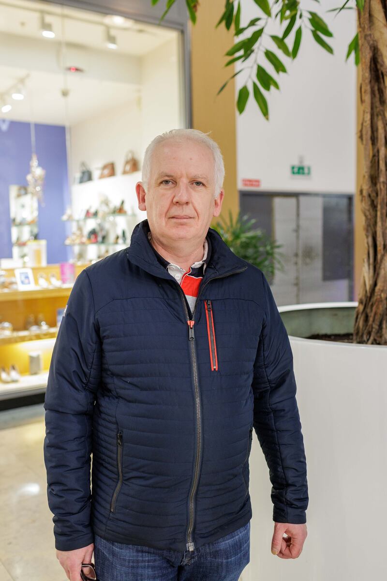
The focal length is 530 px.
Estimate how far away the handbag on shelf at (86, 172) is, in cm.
553.5
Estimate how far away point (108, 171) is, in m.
5.77
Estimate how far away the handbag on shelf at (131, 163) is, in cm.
577.7
